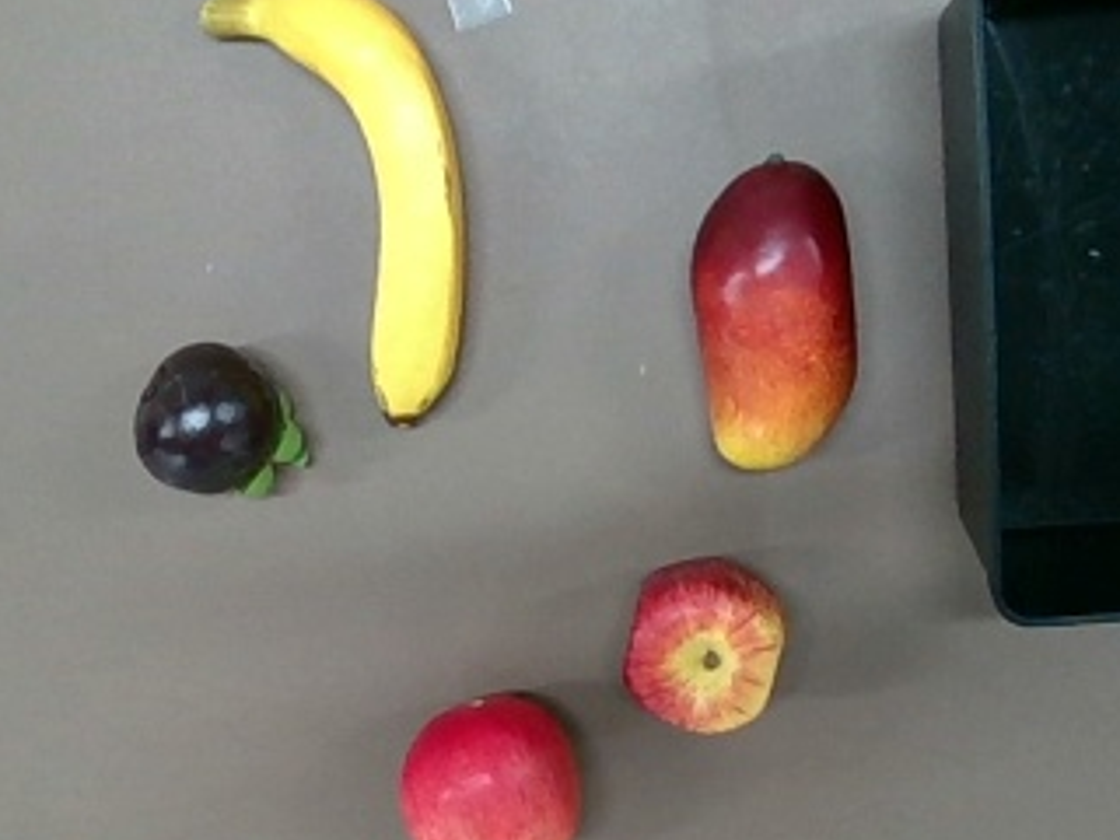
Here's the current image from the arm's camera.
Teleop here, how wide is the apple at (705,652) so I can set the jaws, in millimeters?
59
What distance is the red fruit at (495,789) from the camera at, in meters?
0.554
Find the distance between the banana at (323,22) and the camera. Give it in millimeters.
534
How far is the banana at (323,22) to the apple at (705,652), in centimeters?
29.1
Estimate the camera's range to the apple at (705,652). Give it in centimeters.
53.7
